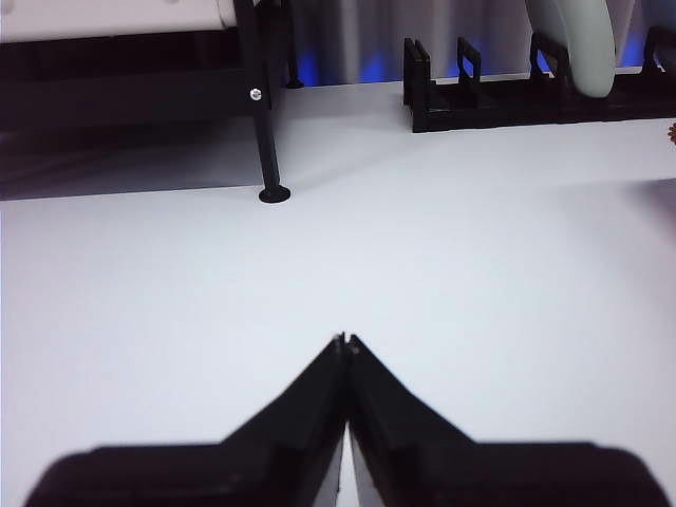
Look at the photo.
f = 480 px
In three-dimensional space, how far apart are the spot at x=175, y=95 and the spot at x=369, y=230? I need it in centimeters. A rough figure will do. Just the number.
18
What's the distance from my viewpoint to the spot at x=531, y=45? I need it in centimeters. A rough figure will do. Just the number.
60
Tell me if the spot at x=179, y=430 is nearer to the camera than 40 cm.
Yep.
